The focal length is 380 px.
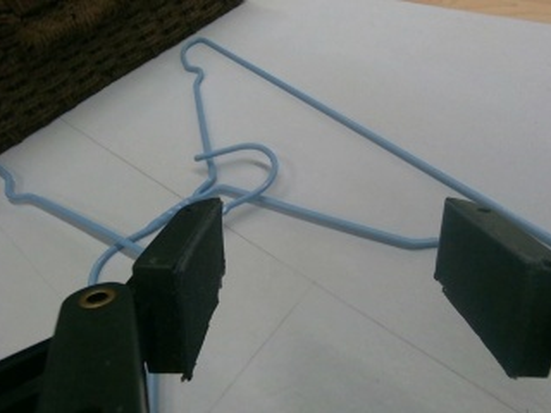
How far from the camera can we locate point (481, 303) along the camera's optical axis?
0.08m

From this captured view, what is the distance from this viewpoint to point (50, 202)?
0.898 ft

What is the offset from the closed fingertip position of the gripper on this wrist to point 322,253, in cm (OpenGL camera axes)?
(1.1, -2.0, -9.5)

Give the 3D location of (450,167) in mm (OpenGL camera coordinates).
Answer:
(108, 24, -225)

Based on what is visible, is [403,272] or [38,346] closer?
[38,346]

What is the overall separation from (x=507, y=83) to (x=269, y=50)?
0.677 feet

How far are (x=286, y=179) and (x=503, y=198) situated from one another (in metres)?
0.13

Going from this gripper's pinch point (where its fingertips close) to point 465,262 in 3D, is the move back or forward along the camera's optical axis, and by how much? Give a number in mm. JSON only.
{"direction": "back", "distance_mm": 28}

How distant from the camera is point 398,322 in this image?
0.17 metres

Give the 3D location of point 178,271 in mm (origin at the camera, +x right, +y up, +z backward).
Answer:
(-18, -12, -69)

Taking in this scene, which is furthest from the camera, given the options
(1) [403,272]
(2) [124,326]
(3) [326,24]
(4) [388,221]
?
(3) [326,24]

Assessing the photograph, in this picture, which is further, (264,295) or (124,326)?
(264,295)

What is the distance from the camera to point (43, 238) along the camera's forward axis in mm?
259

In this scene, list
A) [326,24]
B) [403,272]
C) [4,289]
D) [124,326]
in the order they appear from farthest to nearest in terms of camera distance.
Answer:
[326,24] > [4,289] > [403,272] > [124,326]

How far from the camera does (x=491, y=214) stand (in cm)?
8.6

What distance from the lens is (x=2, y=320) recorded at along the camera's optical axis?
224 millimetres

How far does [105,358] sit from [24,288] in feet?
0.73

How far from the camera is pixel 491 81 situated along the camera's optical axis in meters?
0.27

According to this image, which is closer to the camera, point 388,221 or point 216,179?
point 388,221

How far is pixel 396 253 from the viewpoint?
0.645 ft

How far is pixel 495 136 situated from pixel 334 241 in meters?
0.13

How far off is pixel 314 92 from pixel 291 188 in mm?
102

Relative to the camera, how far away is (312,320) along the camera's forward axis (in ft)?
0.60

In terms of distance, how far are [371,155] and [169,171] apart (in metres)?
0.14

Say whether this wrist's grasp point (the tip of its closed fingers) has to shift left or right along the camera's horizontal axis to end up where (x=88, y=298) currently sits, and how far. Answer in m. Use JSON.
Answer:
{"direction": "left", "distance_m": 0.049}

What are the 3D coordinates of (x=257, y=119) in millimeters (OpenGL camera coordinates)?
(-13, 68, -293)

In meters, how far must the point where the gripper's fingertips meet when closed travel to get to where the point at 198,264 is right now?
0.05
